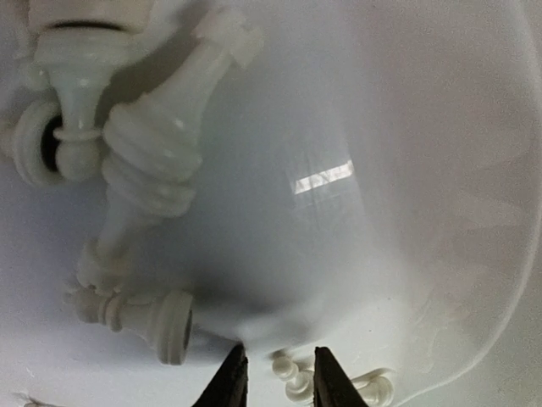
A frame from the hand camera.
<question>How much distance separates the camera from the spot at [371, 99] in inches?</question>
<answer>2.1 inches</answer>
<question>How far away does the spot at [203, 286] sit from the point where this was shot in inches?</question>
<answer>2.8 inches</answer>
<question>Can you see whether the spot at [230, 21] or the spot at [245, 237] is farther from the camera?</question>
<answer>the spot at [245, 237]</answer>
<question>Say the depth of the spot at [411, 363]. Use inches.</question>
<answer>5.1 inches</answer>
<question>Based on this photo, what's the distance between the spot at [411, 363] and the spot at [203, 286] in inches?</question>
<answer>5.0 inches</answer>
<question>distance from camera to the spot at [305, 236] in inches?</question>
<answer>2.7 inches</answer>
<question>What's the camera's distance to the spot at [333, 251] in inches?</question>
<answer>2.9 inches</answer>
